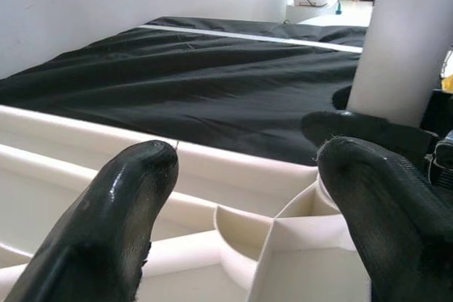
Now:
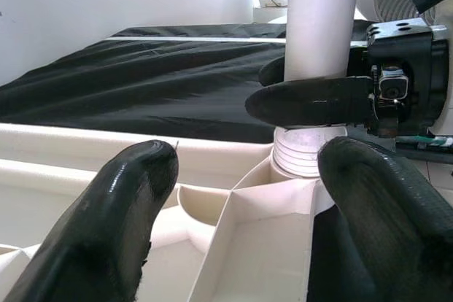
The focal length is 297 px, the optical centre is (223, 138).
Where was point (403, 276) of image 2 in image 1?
on the gripper
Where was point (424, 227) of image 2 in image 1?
on the gripper
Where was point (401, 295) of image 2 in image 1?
on the gripper
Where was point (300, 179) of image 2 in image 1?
hidden
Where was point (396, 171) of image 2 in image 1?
on the gripper
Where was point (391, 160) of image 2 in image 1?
on the gripper
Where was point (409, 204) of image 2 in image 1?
on the gripper
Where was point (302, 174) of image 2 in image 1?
hidden
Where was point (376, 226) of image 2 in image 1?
on the gripper
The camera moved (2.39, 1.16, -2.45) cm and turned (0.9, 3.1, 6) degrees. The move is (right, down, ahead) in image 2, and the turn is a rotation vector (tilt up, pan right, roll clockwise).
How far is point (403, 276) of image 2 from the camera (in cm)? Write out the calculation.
Match in image 1: it moves with the camera, so can't triangulate
Depth by eye ≈ 6.2 cm
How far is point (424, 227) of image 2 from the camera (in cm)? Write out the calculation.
Match in image 1: it moves with the camera, so can't triangulate
Depth by eye ≈ 5.7 cm
